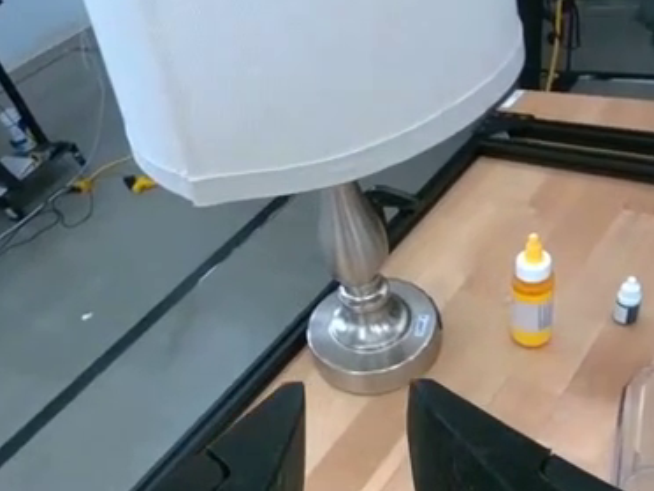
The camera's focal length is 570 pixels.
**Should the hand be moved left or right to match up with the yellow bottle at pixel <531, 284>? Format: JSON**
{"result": "right"}

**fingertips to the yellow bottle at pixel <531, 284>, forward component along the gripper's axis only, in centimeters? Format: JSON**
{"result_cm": 35.0}

